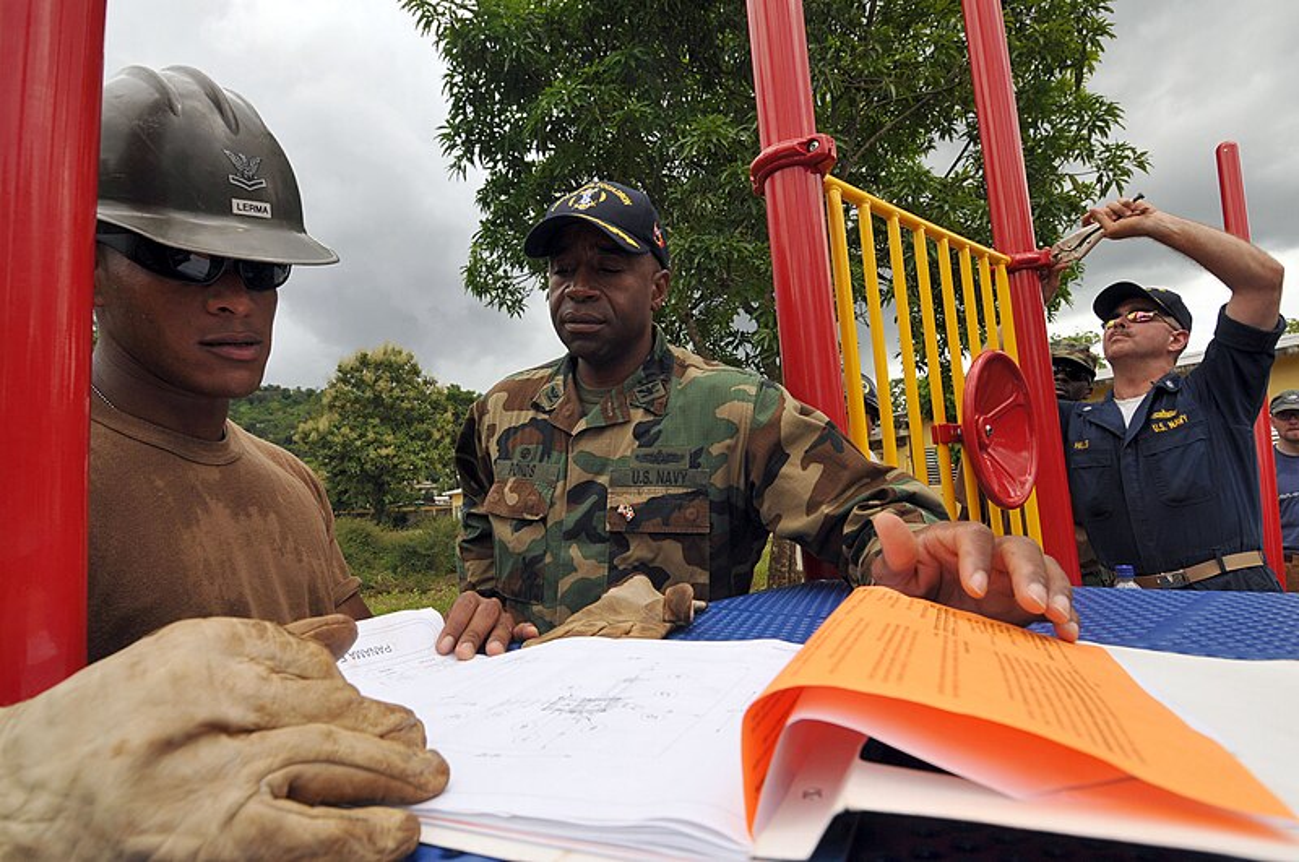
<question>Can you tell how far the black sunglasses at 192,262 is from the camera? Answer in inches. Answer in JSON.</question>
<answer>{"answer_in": 32.5}</answer>
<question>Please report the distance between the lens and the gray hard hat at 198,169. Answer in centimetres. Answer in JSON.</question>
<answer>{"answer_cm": 81.5}</answer>
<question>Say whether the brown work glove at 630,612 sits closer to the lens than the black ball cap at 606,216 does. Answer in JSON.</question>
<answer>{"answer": true}</answer>
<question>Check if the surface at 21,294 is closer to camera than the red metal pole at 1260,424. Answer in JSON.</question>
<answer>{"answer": true}</answer>
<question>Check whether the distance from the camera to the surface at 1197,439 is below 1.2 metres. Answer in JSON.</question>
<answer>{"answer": false}</answer>
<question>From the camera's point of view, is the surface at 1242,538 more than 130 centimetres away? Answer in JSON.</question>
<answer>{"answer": true}</answer>
